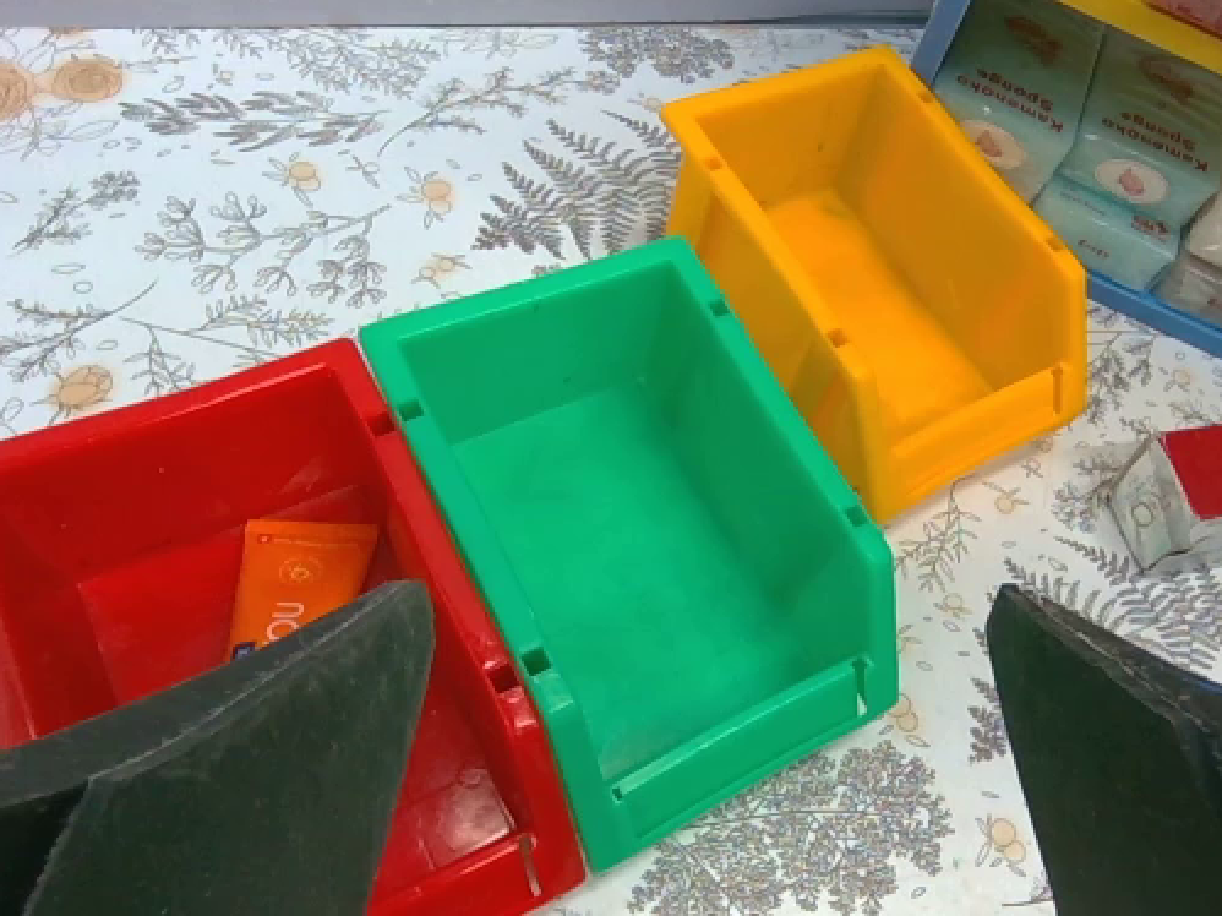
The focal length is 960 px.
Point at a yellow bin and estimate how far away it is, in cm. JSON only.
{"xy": [904, 295], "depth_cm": 45.8}
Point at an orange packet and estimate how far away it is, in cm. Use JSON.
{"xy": [302, 569], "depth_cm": 33.2}
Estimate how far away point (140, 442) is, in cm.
28.1
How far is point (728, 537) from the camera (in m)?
0.381
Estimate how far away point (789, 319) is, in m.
0.362
